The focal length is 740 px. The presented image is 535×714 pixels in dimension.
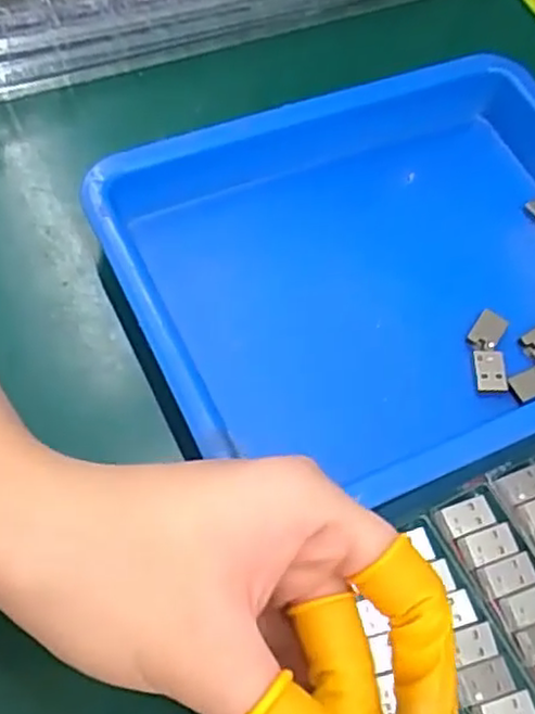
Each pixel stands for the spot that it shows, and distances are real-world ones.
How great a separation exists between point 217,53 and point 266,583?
0.956 ft

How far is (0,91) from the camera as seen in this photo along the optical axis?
1.143ft

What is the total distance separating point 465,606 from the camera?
248 mm

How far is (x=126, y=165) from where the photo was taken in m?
0.307

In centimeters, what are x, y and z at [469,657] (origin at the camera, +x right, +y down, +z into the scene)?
(6.8, 10.1, 23.9)

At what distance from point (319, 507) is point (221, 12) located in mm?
282

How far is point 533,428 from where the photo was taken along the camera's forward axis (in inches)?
10.46

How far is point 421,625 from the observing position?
0.563 feet

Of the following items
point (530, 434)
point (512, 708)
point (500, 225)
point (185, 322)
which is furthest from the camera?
point (500, 225)

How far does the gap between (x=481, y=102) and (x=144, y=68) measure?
16.1 cm

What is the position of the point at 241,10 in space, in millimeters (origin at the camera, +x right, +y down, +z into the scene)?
(-12, -166, 374)

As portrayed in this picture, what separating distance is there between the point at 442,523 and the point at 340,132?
0.179 m

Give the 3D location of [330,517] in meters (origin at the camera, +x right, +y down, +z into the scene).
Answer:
(0.015, 0.038, 0.172)

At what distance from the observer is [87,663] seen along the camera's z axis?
164 mm

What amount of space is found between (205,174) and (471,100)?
135 millimetres

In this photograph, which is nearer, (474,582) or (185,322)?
(474,582)

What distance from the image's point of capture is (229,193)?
329mm

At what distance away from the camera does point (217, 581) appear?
0.161 meters

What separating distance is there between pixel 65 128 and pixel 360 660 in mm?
280

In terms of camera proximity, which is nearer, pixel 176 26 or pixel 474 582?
pixel 474 582

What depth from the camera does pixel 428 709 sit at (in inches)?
6.45

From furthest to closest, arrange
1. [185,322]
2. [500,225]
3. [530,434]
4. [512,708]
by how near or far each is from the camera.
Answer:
[500,225] → [185,322] → [530,434] → [512,708]

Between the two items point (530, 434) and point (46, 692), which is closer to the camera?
point (46, 692)
